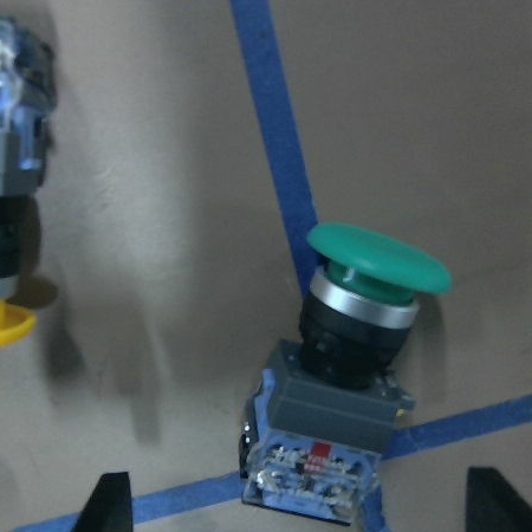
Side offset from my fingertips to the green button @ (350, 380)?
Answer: right 1.4 centimetres
